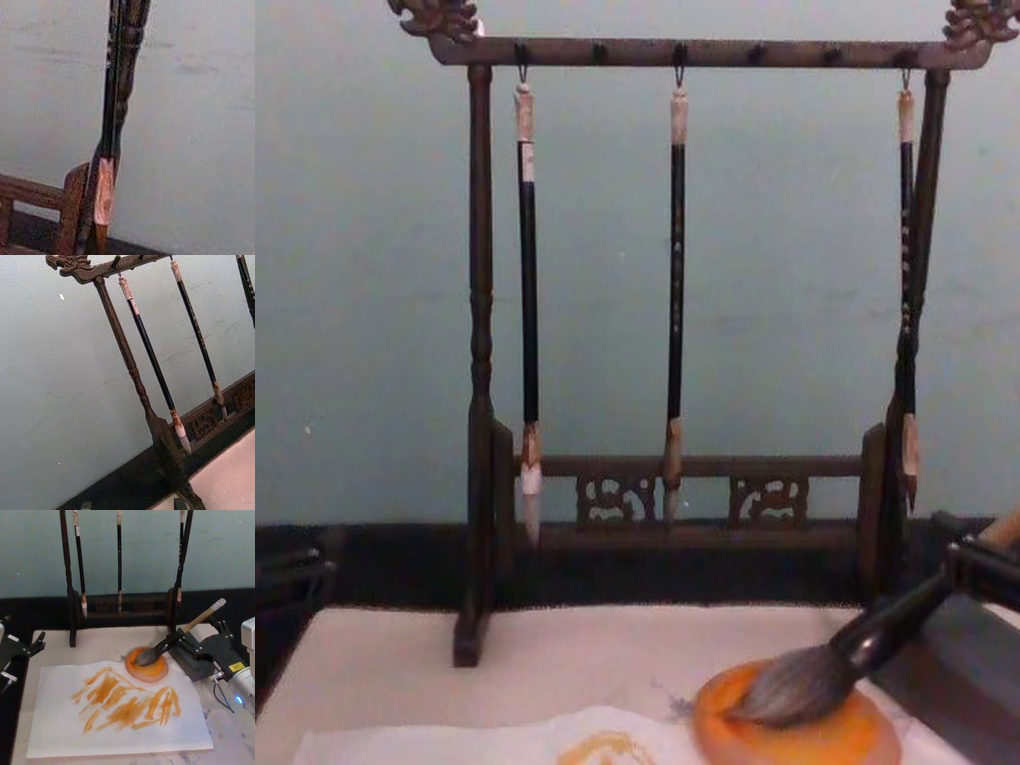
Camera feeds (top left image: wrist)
Prompt: Distance of the spot at pixel (133, 102) relative to the spot at pixel (110, 204)?
[A] 17.9 cm
[B] 27.9 cm
[C] 43.4 cm
Response: [A] 17.9 cm

Prompt: Distance of the spot at pixel (192, 153) relative to the spot at pixel (127, 177)?
[A] 6.1 cm
[B] 9.1 cm
Response: [A] 6.1 cm

Prompt: Distance of the spot at pixel (106, 191) relative to the spot at pixel (249, 45)?
[A] 13.8 cm
[B] 29.2 cm
[C] 20.1 cm
Response: [C] 20.1 cm

Prompt: For this image, determine the depth of the spot at pixel (20, 180).
[A] 21.3 cm
[B] 31.2 cm
Response: [B] 31.2 cm

Prompt: How far is the spot at pixel (192, 153) from where the picture was taken?
[A] 45.4 cm
[B] 14.8 cm
[C] 26.0 cm
Response: [A] 45.4 cm

Prompt: Distance of the spot at pixel (127, 177) from the lens?
[A] 12.0 cm
[B] 23.8 cm
[C] 6.1 cm
[D] 47.0 cm
Response: [D] 47.0 cm

